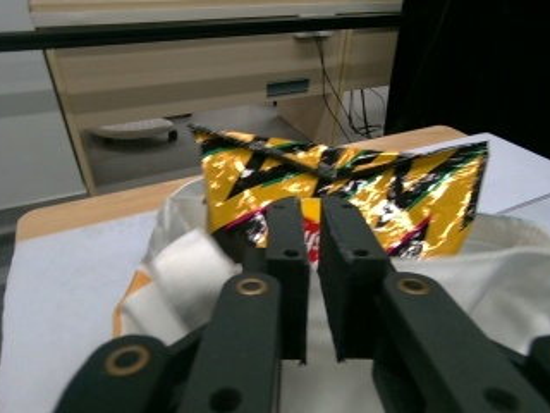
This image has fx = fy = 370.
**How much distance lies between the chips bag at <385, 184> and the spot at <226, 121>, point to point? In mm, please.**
About 2164 mm.

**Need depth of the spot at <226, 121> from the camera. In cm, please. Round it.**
About 227 cm.

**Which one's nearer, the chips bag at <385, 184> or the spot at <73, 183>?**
The chips bag at <385, 184>.

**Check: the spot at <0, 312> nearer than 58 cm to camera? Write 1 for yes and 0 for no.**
0

